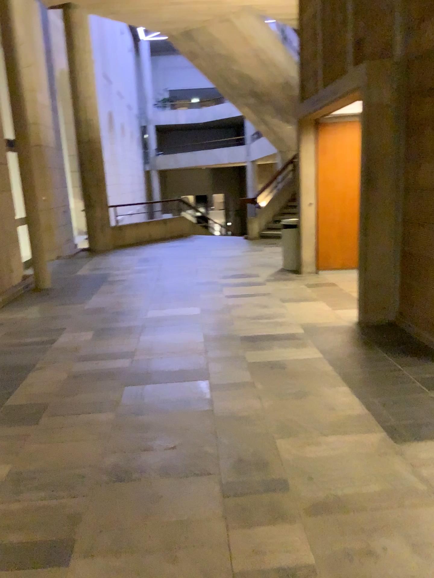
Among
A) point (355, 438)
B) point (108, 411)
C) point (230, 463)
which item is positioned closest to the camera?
point (230, 463)

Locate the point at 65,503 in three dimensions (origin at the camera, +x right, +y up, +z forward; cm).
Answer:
(-66, -97, 211)

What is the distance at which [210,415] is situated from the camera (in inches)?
111

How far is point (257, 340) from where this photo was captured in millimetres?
4062

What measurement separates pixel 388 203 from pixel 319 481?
2773 millimetres

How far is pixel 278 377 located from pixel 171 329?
1442 millimetres

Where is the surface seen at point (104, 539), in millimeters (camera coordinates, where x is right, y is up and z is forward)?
(-439, -1007, 1883)

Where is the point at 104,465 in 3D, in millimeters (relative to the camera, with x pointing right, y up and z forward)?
(-555, -904, 2381)

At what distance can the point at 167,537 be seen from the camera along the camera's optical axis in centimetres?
188

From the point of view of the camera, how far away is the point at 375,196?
14.0ft

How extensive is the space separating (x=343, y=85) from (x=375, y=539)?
370 cm

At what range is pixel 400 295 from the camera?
420 cm

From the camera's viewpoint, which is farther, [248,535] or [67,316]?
[67,316]

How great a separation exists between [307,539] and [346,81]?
12.3 feet

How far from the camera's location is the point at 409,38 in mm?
3727

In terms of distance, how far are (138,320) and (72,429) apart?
207cm

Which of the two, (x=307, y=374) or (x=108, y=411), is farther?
(x=307, y=374)

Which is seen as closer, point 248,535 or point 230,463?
point 248,535

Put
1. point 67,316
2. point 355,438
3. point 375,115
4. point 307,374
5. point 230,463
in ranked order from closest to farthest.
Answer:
1. point 230,463
2. point 355,438
3. point 307,374
4. point 375,115
5. point 67,316

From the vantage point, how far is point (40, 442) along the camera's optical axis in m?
2.63

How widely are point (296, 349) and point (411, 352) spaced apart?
0.86 metres

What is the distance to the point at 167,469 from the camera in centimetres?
232

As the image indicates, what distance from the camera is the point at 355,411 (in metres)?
2.78
